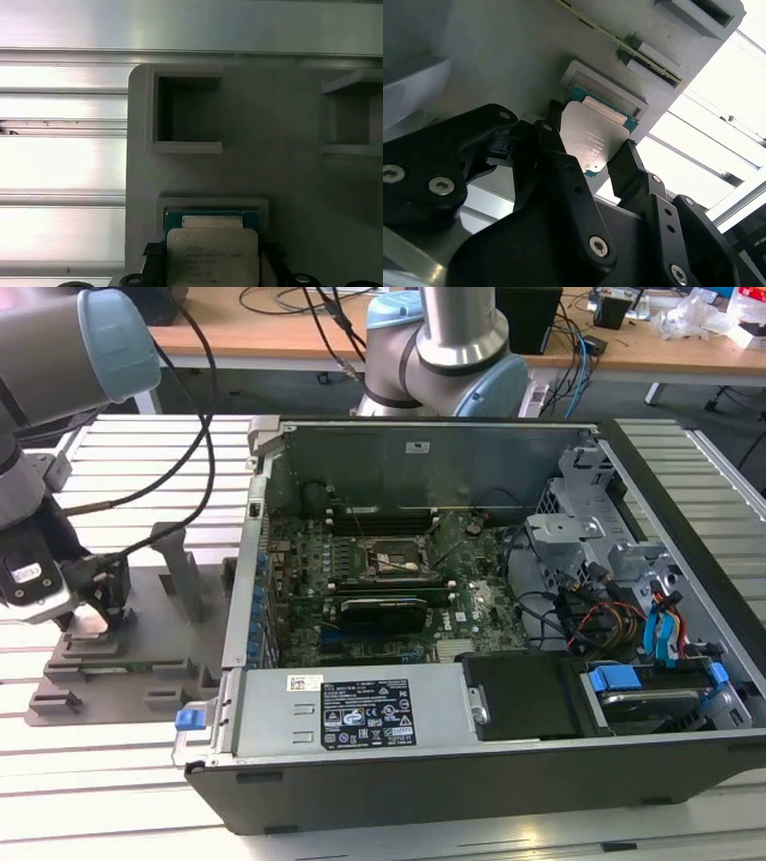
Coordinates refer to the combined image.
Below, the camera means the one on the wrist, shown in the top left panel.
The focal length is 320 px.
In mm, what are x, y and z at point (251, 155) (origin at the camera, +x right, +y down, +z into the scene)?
(33, 6, 176)

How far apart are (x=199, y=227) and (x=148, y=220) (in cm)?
3.8

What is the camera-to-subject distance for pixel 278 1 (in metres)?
0.181

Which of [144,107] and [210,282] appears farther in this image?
[144,107]

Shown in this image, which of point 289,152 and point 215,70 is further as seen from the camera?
point 289,152

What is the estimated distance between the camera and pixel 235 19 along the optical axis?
0.593ft

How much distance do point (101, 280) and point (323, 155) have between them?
143 mm

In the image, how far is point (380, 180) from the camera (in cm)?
17.8

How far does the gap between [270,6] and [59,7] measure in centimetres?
12.1

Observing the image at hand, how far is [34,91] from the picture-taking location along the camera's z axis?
18.1 centimetres

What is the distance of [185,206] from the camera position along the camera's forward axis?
16.3cm

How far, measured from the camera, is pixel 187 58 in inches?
7.15

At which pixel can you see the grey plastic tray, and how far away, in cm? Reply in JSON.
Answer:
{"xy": [290, 177], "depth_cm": 17.7}

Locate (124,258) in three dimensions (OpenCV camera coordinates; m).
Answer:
(-0.038, 0.065, 0.182)

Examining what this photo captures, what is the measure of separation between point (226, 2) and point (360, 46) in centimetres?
8.2

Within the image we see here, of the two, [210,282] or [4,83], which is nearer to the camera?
[210,282]

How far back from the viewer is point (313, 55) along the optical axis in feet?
0.599

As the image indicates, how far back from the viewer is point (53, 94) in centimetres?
18.1
